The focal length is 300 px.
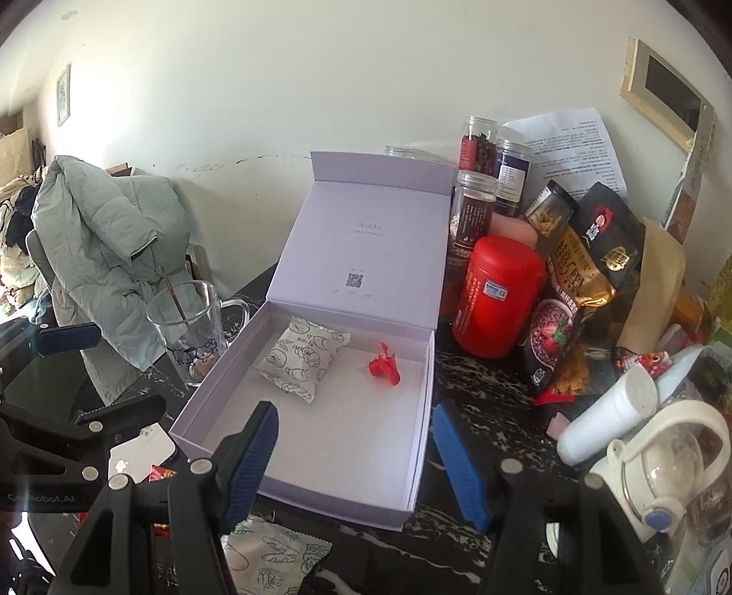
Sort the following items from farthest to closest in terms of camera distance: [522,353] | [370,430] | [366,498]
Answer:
1. [522,353]
2. [370,430]
3. [366,498]

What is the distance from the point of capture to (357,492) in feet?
0.778

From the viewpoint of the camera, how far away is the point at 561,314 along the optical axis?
32.3 cm

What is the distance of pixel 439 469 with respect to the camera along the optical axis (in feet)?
0.861

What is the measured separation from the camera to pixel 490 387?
35.9 cm

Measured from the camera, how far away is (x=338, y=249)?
1.340ft

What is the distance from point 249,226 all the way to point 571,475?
2.778 feet

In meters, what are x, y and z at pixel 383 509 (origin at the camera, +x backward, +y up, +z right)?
(-0.181, -0.153, 0.014)

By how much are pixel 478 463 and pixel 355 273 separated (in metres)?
0.328

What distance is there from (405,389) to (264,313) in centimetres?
20.4

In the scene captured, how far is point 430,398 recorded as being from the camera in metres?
0.270

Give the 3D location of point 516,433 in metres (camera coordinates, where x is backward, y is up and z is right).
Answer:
(-0.298, -0.155, 0.180)

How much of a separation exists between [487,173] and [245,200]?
0.580 metres

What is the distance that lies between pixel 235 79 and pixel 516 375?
2.774ft

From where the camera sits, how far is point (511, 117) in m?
0.412

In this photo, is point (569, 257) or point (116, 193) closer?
point (569, 257)

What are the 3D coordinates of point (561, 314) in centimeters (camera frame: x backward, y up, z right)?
(-32.3, -1.6, 24.7)

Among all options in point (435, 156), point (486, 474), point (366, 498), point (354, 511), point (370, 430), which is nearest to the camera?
point (486, 474)

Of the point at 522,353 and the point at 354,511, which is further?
the point at 522,353

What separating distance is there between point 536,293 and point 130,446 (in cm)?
52.2

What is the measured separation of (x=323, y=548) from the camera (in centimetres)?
18.1

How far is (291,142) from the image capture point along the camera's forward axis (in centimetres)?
59.5

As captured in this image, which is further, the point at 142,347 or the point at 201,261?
the point at 201,261
